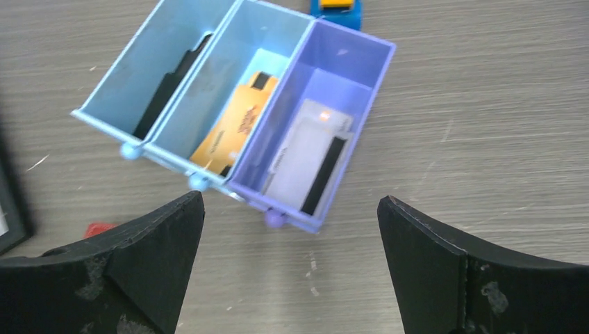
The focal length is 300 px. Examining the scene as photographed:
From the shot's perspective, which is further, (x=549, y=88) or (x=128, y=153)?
(x=549, y=88)

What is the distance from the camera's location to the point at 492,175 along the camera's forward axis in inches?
11.27

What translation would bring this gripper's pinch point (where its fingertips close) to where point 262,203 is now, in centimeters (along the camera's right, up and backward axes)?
(-2.3, -1.1, -8.4)

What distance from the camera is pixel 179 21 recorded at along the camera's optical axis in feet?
1.016

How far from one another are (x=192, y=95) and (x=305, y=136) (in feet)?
0.364

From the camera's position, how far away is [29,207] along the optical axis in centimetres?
30.7

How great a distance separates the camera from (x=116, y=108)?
0.930 ft

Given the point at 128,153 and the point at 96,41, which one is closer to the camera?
the point at 128,153

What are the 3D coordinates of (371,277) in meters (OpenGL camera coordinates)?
(0.067, -0.098, -0.266)

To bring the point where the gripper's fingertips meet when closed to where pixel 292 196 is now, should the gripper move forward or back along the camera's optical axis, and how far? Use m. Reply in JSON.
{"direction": "forward", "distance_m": 0.130}

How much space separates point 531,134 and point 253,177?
0.277 meters

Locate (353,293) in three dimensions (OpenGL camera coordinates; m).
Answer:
(0.050, -0.111, -0.263)

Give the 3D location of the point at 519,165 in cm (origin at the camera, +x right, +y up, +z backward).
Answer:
(21.6, 0.3, -28.7)

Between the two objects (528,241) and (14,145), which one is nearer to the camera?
(528,241)

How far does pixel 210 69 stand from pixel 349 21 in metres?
0.155

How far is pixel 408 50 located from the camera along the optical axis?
13.13 inches

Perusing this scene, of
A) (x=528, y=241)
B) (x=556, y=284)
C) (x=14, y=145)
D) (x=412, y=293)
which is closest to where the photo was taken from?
(x=556, y=284)

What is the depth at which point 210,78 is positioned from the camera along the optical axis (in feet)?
0.912

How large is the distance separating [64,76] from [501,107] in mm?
493

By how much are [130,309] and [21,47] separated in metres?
0.455

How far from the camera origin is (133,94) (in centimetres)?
29.6

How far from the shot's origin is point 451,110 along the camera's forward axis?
12.14 inches

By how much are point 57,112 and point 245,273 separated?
28.5 cm

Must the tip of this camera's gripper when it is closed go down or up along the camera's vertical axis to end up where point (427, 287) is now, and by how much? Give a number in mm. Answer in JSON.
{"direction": "down", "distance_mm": 21}

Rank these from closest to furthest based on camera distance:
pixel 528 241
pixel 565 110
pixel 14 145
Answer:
pixel 528 241
pixel 565 110
pixel 14 145

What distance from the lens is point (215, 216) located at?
0.292 metres

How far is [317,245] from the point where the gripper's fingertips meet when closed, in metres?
0.141
